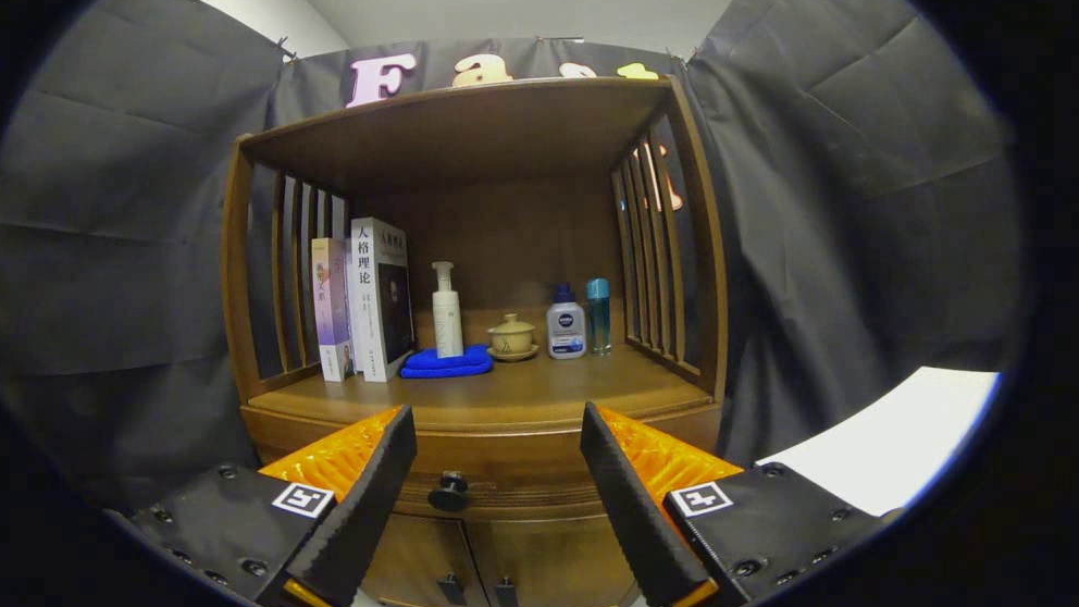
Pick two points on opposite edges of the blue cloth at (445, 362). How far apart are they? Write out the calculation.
True size ≈ 12.9 cm
Endpoints: (404, 366), (491, 358)
Size in pixels = √((491 - 404)² + (366 - 358)²) = 87 px
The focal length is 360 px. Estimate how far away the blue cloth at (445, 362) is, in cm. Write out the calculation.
Distance from the camera = focal length · true size / size in pixels = 360 · 12.9 / 87 = 53.4 cm
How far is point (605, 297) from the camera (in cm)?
55.7
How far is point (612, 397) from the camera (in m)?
0.354
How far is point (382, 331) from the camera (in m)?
0.483
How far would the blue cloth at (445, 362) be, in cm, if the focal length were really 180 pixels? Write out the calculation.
Distance from the camera = focal length · true size / size in pixels = 180 · 12.9 / 87 = 26.7 cm
